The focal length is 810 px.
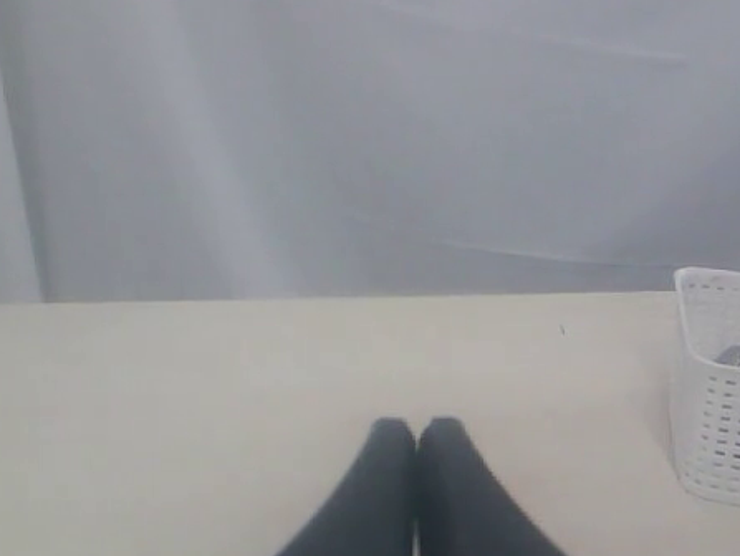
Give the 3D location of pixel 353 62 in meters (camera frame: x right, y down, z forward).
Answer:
(-0.014, -0.186, 0.703)

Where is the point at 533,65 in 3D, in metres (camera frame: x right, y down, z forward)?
(0.145, -0.188, 0.713)

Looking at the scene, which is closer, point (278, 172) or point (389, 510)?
point (389, 510)

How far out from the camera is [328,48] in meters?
0.70

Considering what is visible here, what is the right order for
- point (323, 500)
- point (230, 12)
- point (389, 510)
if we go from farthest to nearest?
1. point (230, 12)
2. point (323, 500)
3. point (389, 510)

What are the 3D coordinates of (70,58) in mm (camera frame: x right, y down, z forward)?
(-244, -180, 689)

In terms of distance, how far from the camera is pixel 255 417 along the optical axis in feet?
1.82

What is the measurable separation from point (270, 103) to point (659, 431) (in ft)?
1.37

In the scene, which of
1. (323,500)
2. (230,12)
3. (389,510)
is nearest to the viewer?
(389,510)

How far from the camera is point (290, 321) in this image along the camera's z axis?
2.257ft

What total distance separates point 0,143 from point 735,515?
632mm

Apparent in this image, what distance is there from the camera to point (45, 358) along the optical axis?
62.6 centimetres

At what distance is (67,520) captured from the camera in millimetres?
463

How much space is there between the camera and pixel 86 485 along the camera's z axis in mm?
491

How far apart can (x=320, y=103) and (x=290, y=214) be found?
110mm

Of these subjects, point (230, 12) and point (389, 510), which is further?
point (230, 12)

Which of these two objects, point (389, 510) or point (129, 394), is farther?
point (129, 394)

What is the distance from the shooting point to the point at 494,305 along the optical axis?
2.382 feet

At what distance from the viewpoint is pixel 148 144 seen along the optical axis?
0.73m

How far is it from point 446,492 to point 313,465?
0.43 m

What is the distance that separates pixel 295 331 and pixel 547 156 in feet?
0.95

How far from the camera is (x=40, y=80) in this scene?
0.70 meters

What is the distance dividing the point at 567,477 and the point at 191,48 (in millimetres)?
457
